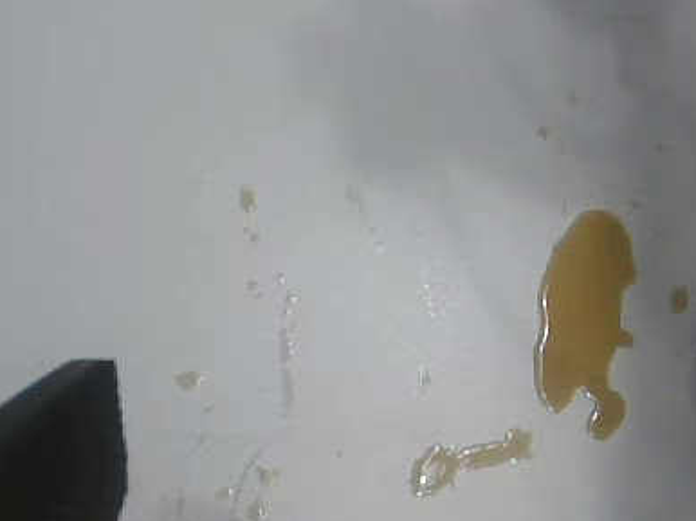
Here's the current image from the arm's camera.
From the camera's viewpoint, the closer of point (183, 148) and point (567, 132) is point (183, 148).
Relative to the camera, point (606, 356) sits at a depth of 342 mm.
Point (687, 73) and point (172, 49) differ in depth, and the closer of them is point (172, 49).
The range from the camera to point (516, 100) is 308 mm.
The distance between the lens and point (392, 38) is 282 mm.
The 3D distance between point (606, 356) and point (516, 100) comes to 104 mm.
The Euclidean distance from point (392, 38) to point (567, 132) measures 78 mm.
